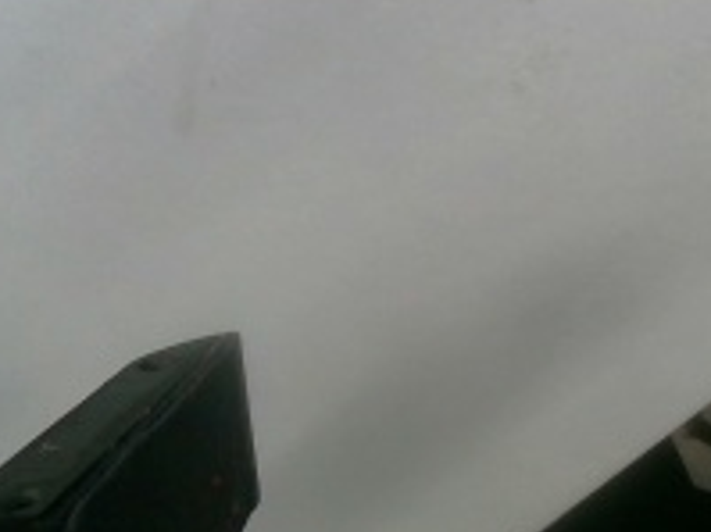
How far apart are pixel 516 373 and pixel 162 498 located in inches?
3.60

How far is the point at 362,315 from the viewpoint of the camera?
0.506ft

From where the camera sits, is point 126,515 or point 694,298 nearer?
point 126,515

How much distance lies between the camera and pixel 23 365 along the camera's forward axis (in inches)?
6.44

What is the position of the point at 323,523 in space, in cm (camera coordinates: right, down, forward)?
(-0.6, 5.4, 16.4)

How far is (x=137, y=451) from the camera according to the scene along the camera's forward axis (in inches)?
2.88

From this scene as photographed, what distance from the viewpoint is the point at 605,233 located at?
146 mm

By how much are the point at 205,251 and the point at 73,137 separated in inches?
1.18

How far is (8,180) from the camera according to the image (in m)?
0.157

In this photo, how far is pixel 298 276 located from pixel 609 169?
63 mm

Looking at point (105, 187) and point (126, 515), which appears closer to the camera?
point (126, 515)

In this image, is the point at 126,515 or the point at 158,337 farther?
the point at 158,337

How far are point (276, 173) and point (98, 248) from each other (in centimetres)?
3.6

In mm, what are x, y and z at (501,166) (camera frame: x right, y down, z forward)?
(28, -19, 146)

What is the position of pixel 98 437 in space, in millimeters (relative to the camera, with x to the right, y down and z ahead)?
(-22, 16, 74)

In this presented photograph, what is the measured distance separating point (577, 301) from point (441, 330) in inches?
1.09

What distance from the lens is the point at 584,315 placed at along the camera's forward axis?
0.491 ft

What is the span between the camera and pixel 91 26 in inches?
5.89

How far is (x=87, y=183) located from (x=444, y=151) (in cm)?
6.5

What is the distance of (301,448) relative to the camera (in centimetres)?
16.1

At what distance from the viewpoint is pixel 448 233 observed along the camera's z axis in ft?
0.490
